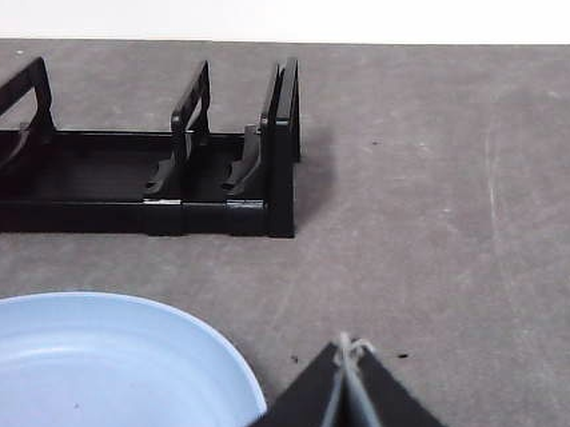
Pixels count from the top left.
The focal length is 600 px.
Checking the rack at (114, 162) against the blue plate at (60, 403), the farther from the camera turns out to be the rack.
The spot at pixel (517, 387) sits 10.5 inches from the camera.
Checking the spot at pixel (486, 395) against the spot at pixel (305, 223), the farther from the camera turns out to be the spot at pixel (305, 223).
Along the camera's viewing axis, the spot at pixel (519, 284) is 13.0 inches out.
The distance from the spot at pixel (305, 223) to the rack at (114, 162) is 6.1 inches.
